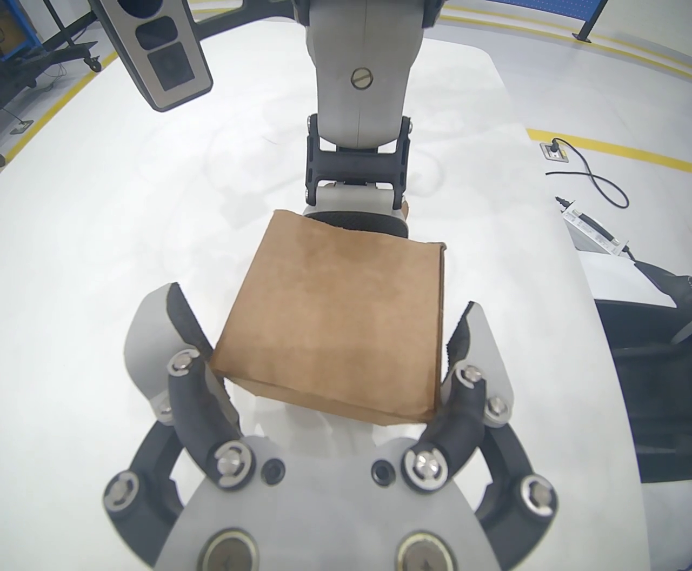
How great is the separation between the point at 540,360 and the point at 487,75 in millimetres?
438

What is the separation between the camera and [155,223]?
220mm

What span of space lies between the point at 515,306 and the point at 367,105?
0.600 feet

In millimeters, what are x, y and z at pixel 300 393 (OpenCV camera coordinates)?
(-11, 38, 95)

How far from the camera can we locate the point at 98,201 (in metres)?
0.229

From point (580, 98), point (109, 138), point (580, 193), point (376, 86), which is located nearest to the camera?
point (376, 86)

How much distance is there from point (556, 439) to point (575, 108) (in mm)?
2131

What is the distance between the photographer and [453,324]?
0.190 m

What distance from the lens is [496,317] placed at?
19.4 centimetres

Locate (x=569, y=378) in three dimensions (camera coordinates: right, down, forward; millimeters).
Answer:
(171, 63, 174)

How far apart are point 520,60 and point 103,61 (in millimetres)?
2931

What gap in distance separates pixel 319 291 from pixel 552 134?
5.964 feet

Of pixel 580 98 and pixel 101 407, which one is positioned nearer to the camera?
pixel 101 407

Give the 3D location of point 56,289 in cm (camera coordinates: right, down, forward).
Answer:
(-21.3, -0.1, 18.7)

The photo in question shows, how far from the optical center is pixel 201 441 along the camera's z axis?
62 millimetres

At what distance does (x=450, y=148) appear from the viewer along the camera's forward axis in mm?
286

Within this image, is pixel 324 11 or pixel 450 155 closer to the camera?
pixel 324 11

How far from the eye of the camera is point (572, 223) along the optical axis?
0.917m

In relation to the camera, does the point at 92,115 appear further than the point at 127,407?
Yes

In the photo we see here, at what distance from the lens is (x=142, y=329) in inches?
3.34

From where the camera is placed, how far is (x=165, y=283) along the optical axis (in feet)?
0.640

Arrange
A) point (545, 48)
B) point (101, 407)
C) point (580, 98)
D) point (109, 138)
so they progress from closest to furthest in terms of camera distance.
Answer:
point (101, 407) → point (109, 138) → point (580, 98) → point (545, 48)

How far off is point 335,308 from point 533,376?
0.166m
